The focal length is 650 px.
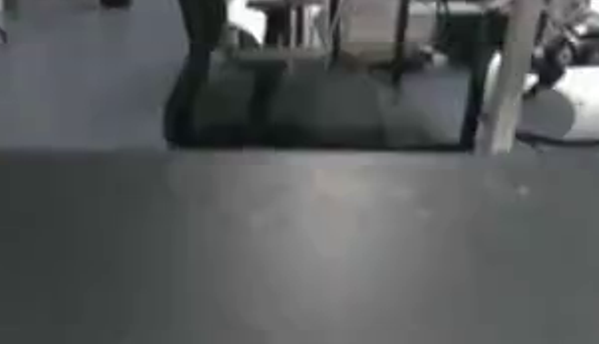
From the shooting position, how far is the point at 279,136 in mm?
1562

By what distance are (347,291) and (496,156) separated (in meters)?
0.23

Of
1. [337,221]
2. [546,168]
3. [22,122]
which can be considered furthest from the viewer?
[22,122]

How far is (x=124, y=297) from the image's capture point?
13.63 inches

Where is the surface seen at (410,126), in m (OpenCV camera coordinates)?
(0.472, -0.188, 2.958)

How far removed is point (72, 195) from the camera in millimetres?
456

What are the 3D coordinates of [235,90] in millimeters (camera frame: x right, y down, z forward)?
(-157, -191, 1579)

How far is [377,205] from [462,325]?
13.5cm

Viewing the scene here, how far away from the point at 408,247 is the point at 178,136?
1.28 meters

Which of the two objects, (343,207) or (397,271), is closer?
(397,271)

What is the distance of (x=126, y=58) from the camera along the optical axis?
390.9cm

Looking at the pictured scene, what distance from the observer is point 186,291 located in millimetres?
355

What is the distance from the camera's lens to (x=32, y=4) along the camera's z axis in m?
5.20

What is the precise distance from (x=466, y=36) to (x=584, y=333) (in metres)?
3.71

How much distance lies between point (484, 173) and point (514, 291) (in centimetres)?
15.7

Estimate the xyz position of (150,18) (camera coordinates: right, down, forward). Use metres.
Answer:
(-1.122, -1.129, 4.890)

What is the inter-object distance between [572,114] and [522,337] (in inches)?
100.03

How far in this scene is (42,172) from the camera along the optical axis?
491 millimetres

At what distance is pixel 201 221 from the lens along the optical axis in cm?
42.9

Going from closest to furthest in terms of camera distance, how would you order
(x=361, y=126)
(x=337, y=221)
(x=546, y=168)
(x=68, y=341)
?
(x=68, y=341) → (x=337, y=221) → (x=546, y=168) → (x=361, y=126)

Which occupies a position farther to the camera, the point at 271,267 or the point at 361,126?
the point at 361,126

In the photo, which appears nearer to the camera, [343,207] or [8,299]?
[8,299]

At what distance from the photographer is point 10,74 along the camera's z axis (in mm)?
3578
